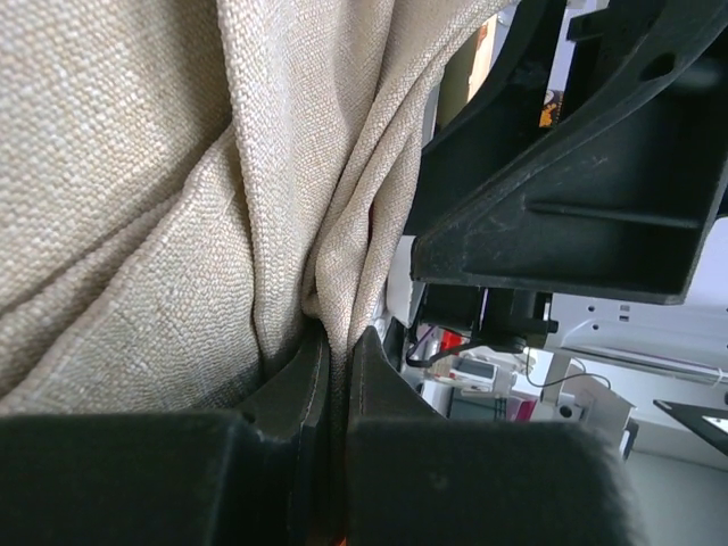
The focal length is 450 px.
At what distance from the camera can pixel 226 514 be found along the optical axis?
36 millimetres

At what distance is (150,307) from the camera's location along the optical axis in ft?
0.228

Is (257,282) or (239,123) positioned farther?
(257,282)

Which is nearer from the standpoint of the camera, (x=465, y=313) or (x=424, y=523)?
(x=424, y=523)

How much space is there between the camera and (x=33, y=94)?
4.9 centimetres

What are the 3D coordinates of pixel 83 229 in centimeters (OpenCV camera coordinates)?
(-3.8, -0.7, 5.9)

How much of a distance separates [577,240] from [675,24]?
0.197ft

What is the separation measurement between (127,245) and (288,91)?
47 mm

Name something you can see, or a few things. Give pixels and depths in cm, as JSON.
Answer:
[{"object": "napkin", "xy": [171, 171], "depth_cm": 7.3}]

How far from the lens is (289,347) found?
4.78 inches

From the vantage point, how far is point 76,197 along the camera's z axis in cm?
5.6

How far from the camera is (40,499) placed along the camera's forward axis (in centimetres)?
3.1

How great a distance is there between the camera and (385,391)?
0.290ft

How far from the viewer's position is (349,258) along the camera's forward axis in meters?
0.125

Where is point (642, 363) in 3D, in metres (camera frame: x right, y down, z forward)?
(0.265, 0.082, 0.425)

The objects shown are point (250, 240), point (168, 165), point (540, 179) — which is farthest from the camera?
point (540, 179)

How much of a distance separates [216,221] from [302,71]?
41 mm

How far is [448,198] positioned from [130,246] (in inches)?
5.43
